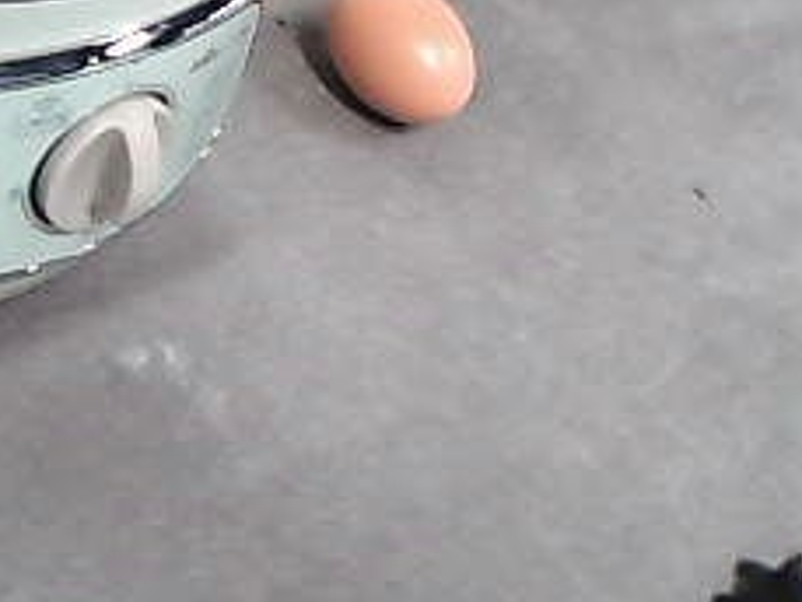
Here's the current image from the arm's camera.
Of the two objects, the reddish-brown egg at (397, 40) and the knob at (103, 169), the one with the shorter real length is the knob.
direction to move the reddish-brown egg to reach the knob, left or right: left
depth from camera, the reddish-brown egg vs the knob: farther
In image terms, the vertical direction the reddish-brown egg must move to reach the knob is down.
